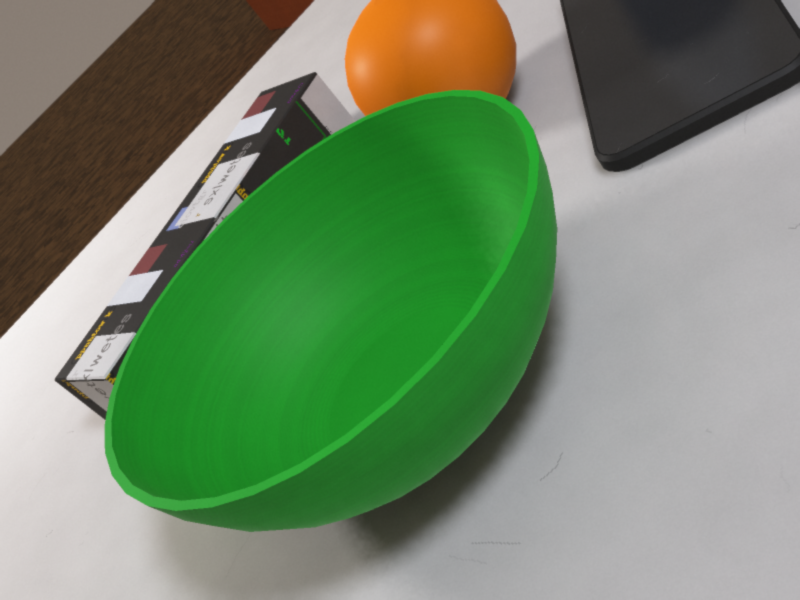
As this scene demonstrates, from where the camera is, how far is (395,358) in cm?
33.3

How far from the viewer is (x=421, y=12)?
0.376m

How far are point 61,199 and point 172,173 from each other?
9.477 feet

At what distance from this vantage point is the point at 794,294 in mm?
251

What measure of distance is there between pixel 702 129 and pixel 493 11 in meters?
0.112

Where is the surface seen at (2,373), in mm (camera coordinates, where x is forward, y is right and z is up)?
(574, -243, -45)

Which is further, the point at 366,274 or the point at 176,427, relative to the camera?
the point at 366,274

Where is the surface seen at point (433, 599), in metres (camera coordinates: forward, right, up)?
(0.255, 0.009, -0.081)

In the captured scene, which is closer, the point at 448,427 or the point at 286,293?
the point at 448,427

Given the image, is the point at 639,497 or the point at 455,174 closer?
the point at 639,497

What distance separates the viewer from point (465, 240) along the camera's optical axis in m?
0.336

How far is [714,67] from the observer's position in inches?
12.89

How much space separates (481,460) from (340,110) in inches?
10.37

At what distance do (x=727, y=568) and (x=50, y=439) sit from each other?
359 mm

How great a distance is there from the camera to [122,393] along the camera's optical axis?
316 millimetres

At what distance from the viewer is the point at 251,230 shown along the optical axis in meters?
0.360

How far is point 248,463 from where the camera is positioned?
31.8cm
